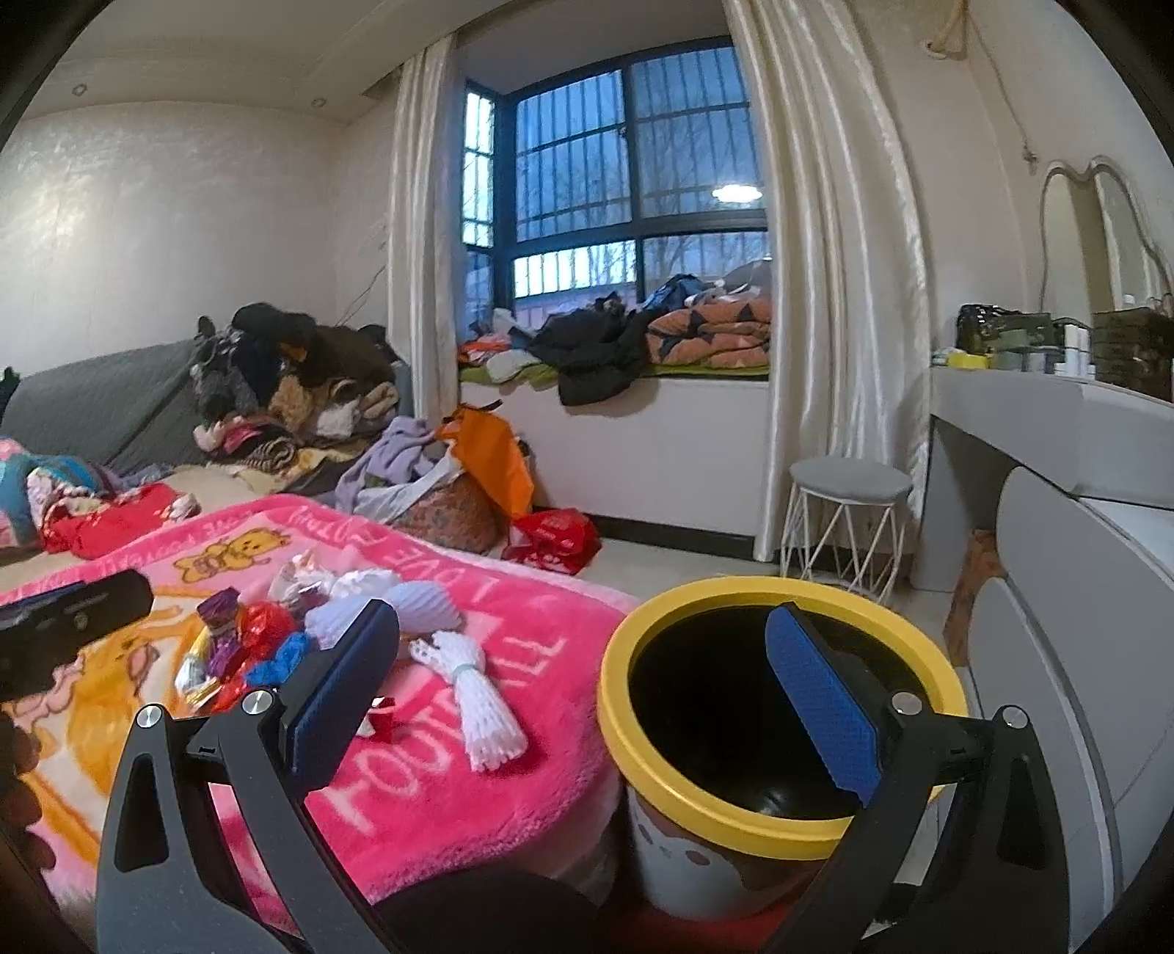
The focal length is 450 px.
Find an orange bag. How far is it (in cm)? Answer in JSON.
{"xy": [492, 456], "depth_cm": 168.0}
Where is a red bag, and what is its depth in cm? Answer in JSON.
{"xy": [551, 536], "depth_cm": 164.6}
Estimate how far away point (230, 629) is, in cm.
26.4
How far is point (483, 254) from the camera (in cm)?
252.2
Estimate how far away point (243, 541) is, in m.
0.600
